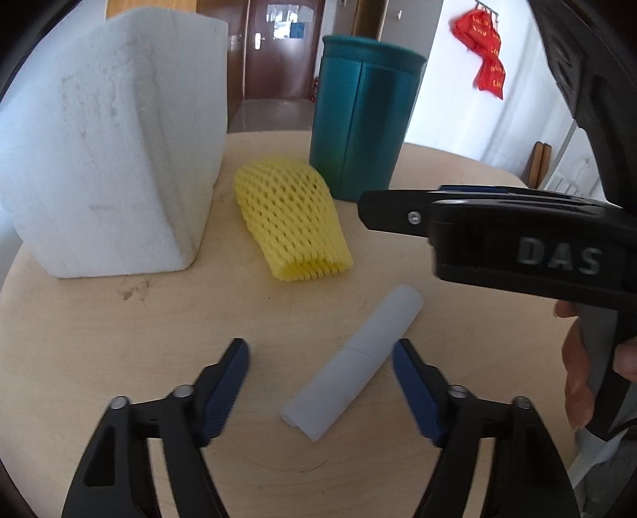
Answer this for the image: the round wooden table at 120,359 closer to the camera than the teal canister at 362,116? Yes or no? yes
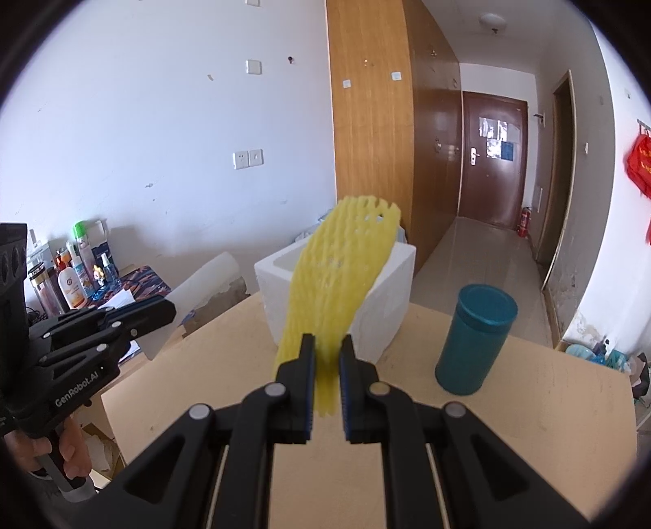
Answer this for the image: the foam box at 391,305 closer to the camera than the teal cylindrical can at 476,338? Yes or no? no
